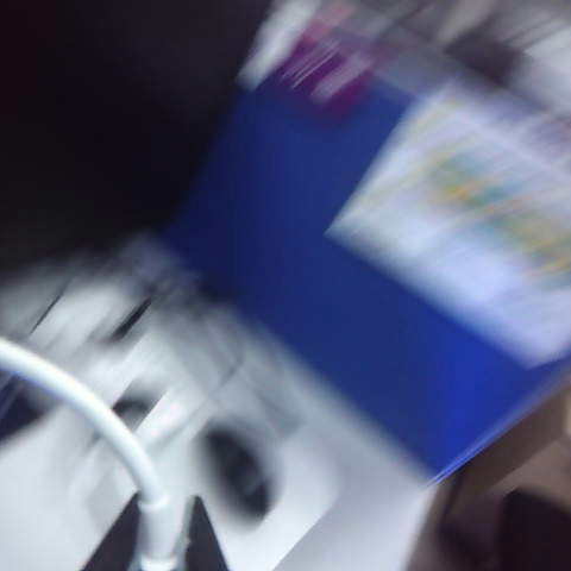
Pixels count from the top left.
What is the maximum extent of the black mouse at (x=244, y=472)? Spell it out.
ten centimetres

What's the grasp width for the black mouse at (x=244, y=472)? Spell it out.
five centimetres

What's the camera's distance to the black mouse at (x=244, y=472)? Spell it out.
fifty-three centimetres

